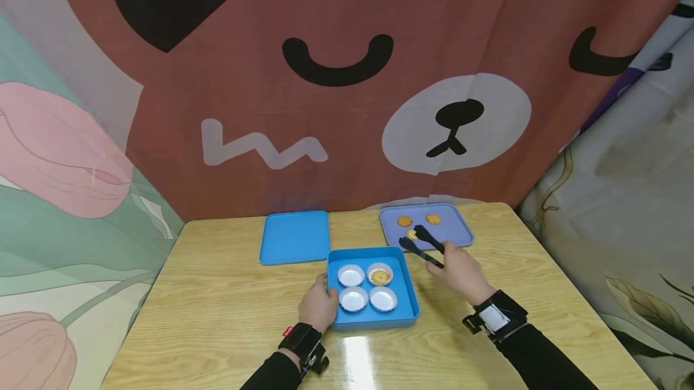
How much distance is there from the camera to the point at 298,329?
1.481ft

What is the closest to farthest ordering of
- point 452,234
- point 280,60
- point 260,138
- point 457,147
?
1. point 280,60
2. point 260,138
3. point 457,147
4. point 452,234

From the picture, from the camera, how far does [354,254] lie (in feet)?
2.084

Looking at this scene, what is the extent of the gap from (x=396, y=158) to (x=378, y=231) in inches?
9.51

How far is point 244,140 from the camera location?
0.568 m

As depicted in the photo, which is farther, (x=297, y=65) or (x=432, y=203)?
(x=432, y=203)

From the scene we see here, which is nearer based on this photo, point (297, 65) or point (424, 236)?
point (297, 65)

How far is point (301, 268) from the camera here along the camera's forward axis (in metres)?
0.650

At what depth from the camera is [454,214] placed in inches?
30.15

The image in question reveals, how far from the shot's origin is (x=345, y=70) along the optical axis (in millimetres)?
451

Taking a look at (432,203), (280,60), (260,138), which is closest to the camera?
(280,60)

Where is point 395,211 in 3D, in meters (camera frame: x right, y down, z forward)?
(0.155, 0.055, 0.781)

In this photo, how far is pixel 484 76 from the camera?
0.492 meters

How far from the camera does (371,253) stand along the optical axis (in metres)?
0.644

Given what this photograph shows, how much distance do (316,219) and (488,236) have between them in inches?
19.41

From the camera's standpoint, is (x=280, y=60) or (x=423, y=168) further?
(x=423, y=168)

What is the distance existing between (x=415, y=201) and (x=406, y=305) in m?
0.342

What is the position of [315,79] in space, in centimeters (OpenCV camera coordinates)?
(-5.1, -23.0, 45.8)

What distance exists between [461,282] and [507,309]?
0.246 ft

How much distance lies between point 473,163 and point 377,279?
41.7cm

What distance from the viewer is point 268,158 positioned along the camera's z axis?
60.2 centimetres

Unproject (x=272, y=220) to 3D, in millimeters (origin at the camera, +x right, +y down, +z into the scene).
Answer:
(-211, 83, 753)

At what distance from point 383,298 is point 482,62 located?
564mm
